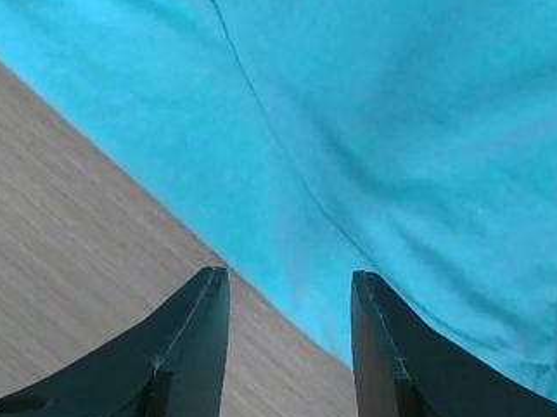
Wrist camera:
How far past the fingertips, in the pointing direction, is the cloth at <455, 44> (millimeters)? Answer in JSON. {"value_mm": 121}
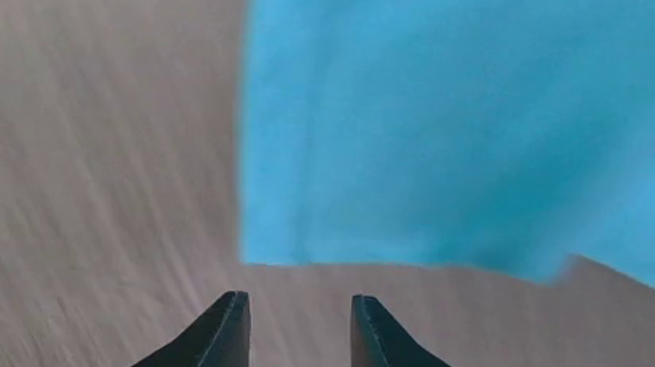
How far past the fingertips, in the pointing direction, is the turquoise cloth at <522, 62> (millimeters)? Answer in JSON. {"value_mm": 60}
